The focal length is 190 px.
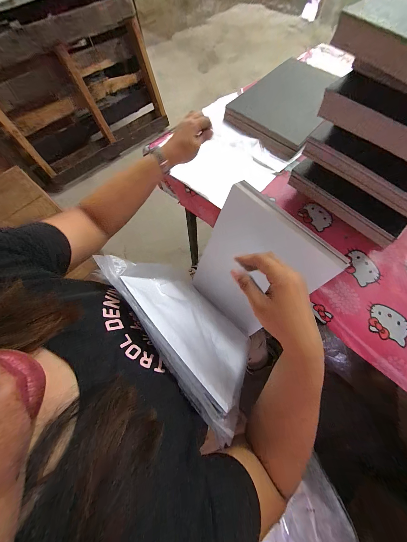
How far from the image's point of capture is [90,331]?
0.810 ft

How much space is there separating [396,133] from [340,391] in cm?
95.5

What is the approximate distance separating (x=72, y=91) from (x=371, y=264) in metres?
1.815

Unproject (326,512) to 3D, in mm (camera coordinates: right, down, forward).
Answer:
(336, 662, 533)

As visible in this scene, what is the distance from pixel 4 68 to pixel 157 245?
1.192 metres

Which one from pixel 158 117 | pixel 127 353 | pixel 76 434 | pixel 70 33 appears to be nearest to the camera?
pixel 76 434

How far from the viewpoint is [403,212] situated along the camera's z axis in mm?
364

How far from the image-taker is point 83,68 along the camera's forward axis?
1215 millimetres

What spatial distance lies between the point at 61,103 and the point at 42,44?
257 millimetres

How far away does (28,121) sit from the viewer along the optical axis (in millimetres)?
1147

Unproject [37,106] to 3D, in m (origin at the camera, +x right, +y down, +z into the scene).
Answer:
(-1.027, -1.022, 1.208)

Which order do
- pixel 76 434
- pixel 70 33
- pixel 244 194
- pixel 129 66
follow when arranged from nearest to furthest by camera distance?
pixel 76 434
pixel 244 194
pixel 70 33
pixel 129 66

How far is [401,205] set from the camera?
0.361 m

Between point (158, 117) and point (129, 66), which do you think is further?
point (158, 117)

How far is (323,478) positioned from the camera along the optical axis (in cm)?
60.5

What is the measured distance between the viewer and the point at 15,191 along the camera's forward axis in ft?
2.788

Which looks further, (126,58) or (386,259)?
(126,58)

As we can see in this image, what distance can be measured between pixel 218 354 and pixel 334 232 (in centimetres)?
39.3

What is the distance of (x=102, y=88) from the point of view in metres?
1.303

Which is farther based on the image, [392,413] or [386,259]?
[392,413]

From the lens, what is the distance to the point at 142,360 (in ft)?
0.902

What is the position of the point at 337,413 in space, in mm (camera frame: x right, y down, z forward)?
(548, 580, 794)

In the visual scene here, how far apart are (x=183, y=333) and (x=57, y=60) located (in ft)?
5.606
